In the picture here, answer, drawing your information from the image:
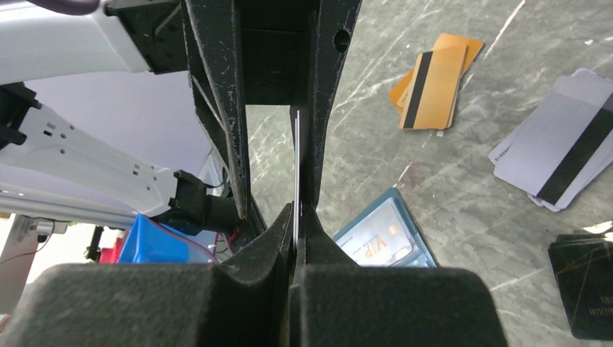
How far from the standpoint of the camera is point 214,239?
64.5 cm

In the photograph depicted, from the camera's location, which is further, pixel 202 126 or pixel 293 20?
pixel 202 126

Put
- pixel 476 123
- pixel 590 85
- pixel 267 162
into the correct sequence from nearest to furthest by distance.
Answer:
pixel 590 85 → pixel 476 123 → pixel 267 162

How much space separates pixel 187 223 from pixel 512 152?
443mm

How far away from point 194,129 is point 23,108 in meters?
0.438

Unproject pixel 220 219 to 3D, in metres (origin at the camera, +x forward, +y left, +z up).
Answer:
(0.537, 0.157, -0.081)

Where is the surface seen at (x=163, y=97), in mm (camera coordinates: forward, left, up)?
(696, 333, 165)

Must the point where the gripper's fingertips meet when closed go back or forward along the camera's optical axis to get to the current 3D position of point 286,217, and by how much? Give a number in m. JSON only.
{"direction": "back", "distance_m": 0.027}

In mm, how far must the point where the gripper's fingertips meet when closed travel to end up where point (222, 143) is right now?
56

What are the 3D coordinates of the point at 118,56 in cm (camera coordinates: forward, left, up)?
(24.0, 14.9, 8.9)

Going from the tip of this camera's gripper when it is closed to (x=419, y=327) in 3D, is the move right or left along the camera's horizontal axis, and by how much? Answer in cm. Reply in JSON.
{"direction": "right", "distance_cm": 1.6}

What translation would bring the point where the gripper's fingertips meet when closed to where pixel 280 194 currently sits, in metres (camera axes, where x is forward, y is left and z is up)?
(0.350, 0.045, -0.016)

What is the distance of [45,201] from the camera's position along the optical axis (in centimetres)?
69.1

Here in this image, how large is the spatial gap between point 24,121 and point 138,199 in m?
0.154

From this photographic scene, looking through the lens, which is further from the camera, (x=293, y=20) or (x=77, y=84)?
(x=77, y=84)

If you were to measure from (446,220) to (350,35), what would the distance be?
0.194 meters

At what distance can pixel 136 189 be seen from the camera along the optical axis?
427 millimetres

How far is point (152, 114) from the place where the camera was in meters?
0.704

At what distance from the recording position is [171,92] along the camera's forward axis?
69.9 centimetres

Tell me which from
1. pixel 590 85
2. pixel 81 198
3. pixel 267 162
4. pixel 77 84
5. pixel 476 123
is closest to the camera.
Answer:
pixel 590 85

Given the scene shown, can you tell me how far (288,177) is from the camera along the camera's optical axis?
1.620ft

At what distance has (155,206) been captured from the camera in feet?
1.477

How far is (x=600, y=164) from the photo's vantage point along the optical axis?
7.81 inches

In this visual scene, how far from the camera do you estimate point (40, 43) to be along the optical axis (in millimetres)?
232

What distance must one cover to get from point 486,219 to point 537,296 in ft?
0.201

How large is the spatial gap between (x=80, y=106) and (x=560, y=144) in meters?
0.779

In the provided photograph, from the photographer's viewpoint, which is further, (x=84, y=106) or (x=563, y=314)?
(x=84, y=106)
